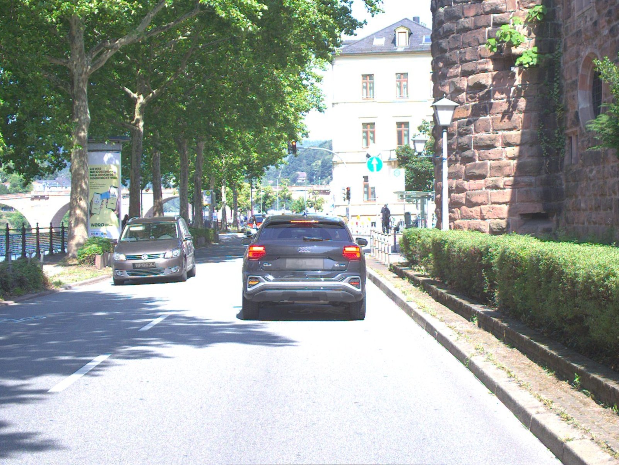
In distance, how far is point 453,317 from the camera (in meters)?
17.2

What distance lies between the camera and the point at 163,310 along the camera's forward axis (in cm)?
2136

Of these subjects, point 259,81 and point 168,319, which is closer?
point 168,319

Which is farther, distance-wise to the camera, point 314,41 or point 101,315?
point 314,41

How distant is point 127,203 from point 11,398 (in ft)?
114

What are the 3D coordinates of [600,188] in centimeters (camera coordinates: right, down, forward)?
(772, -115, 3504)

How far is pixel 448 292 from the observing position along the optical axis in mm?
20800

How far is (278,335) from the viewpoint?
54.6ft

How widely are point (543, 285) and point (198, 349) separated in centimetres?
418

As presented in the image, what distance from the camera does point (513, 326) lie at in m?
13.9

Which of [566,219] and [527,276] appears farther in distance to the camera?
[566,219]

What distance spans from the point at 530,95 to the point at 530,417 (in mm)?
29728

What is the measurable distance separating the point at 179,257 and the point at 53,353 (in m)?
17.6

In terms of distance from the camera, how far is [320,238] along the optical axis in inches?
721

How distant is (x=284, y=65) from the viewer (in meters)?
56.2

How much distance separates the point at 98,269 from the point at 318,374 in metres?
26.7

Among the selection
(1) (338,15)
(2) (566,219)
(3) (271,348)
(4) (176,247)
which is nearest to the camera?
(3) (271,348)

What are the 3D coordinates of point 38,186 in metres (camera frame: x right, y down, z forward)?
(-11.64, -1.97, 57.12)

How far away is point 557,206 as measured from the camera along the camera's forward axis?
125 ft

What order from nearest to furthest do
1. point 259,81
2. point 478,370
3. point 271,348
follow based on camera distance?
point 478,370 → point 271,348 → point 259,81

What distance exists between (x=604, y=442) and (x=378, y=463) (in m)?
1.36

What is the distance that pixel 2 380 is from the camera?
12.3 metres

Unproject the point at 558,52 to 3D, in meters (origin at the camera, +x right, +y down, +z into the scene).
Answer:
(7.18, -5.16, 38.10)
